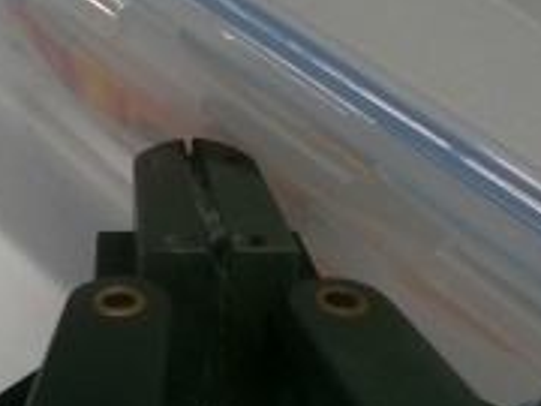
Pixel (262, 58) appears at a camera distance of 9cm.
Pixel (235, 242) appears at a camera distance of 8cm.
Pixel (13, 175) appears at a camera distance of 16cm.
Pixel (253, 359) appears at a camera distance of 8cm.
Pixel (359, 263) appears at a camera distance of 12cm.
